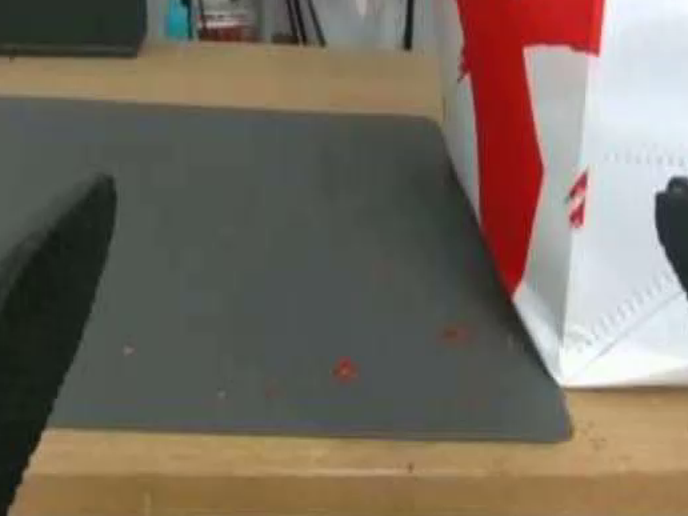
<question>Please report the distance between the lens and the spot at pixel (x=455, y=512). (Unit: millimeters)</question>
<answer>Around 291 millimeters</answer>
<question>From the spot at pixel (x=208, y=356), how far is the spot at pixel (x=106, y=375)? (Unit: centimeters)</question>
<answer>Around 5.1 centimeters</answer>
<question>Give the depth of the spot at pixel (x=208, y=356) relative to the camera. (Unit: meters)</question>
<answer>Around 0.338 meters</answer>
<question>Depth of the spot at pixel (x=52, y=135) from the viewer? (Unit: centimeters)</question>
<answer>Around 56.6 centimeters</answer>
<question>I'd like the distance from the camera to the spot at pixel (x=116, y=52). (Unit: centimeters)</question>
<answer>Around 78.8 centimeters</answer>
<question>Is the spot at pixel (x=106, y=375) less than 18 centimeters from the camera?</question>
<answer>No</answer>
